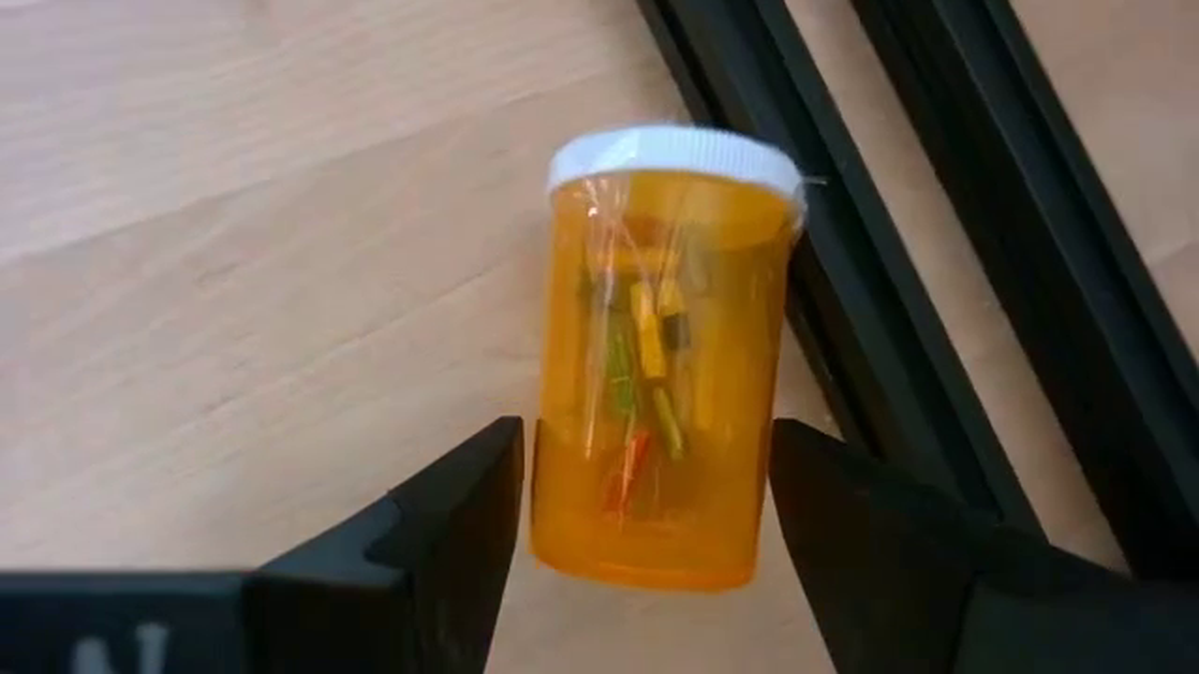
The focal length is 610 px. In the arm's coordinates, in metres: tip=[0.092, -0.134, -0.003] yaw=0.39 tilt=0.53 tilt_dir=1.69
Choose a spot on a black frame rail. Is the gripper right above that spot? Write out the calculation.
Black frame rail: pixel (892, 244)
Spot straight below the gripper: (659, 442)
Offset right in the picture ≈ 0.051 m
Offset up in the picture ≈ 0.041 m
Picture right, in the arm's axes = (cos(yaw), sin(yaw)) = (cos(0.39), sin(0.39)) = (0.925, 0.380)
Picture up, in the arm's axes = (-sin(yaw), cos(yaw)) = (-0.380, 0.925)
Move = offset right · picture right + offset up · picture up = 0.051 · (0.925, 0.380) + 0.041 · (-0.380, 0.925) = (0.032, 0.057) m
New position = tip + move = (0.092, -0.134) + (0.032, 0.057) = (0.124, -0.077) m
Length of the move = √(0.032² + 0.057²) = 0.065 m
Lined up (within 0.02 m)? 0.065 ≥ 0.02, so no
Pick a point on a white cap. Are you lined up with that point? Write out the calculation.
White cap: pixel (675, 154)
Spot straight below the gripper: (659, 442)
Offset right in the picture ≈ -0.004 m
Offset up in the picture ≈ 0.042 m
Picture right, in the arm's axes = (cos(yaw), sin(yaw)) = (cos(0.39), sin(0.39)) = (0.925, 0.380)
Picture up, in the arm's axes = (-sin(yaw), cos(yaw)) = (-0.380, 0.925)
Move = offset right · picture right + offset up · picture up = -0.004 · (0.925, 0.380) + 0.042 · (-0.380, 0.925) = (-0.020, 0.037) m
New position = tip + move = (0.092, -0.134) + (-0.020, 0.037) = (0.072, -0.097) m
Length of the move = √((-0.020)² + 0.037²) = 0.042 m
Lined up (within 0.02 m)? 0.042 ≥ 0.02, so no
